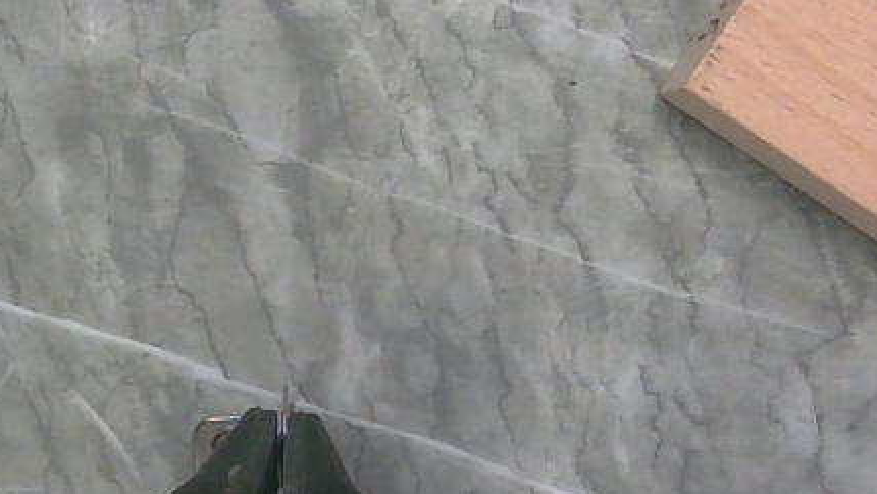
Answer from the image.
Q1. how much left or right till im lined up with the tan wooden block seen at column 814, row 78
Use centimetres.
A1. Right: 7.8 cm.

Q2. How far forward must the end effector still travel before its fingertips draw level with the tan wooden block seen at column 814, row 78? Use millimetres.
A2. 27 mm.

